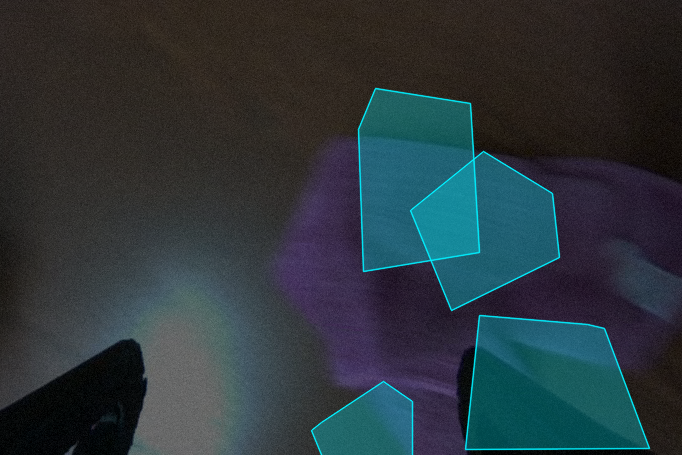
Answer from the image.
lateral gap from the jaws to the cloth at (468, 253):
9.0 centimeters to the right
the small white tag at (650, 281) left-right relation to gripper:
right
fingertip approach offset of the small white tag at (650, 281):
10.2 centimeters
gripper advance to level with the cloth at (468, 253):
12.1 centimeters
